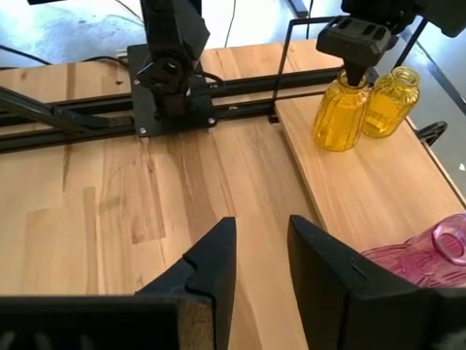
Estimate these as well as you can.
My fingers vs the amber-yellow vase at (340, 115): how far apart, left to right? Looks like 126 mm to the right.
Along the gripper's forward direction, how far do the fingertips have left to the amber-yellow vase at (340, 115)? About 308 mm, forward only.
